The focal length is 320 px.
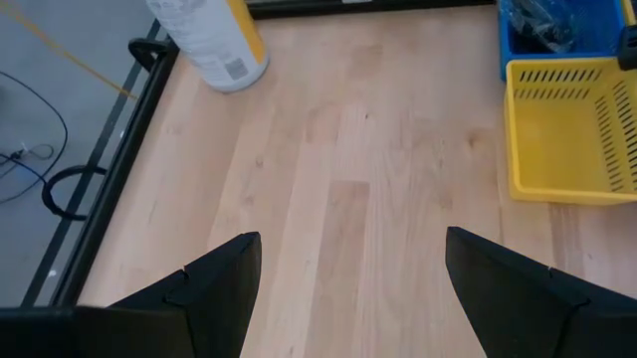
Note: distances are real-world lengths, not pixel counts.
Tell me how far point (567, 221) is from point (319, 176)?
26.5cm

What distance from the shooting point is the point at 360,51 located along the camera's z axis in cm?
46.3

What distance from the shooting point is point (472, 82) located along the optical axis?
1.333ft

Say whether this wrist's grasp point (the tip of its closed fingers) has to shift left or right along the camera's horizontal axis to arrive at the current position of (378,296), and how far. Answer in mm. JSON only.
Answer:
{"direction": "right", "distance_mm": 49}

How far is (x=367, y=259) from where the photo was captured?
1.138ft

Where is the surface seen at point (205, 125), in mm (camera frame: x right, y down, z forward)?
(-168, -82, 468)

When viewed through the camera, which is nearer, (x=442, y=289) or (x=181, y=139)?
(x=442, y=289)

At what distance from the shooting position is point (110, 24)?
2.072 meters

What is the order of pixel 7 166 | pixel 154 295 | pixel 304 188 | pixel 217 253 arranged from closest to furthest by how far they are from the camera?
1. pixel 154 295
2. pixel 217 253
3. pixel 304 188
4. pixel 7 166

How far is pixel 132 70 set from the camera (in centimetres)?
185.3

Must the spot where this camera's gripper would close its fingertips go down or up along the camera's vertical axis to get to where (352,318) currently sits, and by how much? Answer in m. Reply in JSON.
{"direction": "down", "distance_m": 0.119}

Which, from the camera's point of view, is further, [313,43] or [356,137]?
[313,43]

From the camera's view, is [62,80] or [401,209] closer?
[401,209]

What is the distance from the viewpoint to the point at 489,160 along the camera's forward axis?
1.187 feet

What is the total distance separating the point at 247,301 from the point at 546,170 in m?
0.367

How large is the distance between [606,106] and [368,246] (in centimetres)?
29.3

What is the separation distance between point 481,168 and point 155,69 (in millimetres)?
500

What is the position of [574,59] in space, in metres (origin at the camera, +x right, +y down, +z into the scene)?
(0.259, -0.126, 0.326)

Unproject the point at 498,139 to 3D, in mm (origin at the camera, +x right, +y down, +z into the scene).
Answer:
(204, -49, 369)

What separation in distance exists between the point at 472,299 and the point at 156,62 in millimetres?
577

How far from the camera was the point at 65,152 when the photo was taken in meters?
1.711

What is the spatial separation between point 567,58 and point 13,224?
2202 mm

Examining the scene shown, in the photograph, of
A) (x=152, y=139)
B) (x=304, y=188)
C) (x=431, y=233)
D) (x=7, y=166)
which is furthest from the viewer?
(x=7, y=166)

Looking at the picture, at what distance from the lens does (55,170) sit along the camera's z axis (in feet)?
5.483

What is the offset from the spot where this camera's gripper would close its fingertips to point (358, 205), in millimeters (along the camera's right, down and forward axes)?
(33, 7, 263)

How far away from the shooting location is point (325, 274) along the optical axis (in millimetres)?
349

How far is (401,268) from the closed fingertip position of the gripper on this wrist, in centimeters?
24.8
